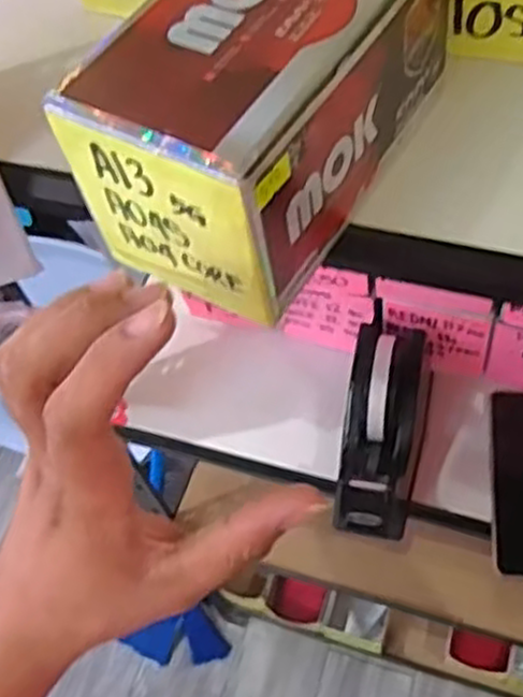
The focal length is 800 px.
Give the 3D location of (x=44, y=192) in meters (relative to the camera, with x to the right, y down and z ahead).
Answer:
(-0.126, -0.091, 0.466)

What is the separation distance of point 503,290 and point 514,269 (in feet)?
0.044

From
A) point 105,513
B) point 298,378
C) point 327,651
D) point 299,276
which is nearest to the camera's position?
point 105,513

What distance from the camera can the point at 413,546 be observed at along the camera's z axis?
1.007 metres

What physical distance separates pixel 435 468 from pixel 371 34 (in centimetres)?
44.4

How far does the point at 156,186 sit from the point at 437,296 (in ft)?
1.279

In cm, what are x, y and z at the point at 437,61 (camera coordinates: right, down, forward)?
(8.7, -14.3, 38.5)

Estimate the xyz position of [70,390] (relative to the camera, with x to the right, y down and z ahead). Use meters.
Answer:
(-0.060, 0.013, 0.256)

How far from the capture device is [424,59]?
0.371 meters

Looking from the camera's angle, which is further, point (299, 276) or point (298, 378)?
point (298, 378)

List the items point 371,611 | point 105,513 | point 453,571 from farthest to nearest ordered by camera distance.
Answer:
point 371,611, point 453,571, point 105,513

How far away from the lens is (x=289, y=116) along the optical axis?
11.42 inches

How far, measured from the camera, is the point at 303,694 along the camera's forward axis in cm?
136.7

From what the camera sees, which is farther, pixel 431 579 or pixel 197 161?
pixel 431 579

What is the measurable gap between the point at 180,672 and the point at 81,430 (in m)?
1.268

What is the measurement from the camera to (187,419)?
748mm

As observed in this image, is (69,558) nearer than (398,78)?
Yes

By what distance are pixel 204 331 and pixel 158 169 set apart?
19.74 inches

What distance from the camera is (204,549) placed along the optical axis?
297 mm

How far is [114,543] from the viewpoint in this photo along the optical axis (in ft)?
0.954

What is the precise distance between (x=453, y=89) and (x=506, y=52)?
40 millimetres

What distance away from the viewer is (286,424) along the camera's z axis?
725 mm

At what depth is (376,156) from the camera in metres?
0.369
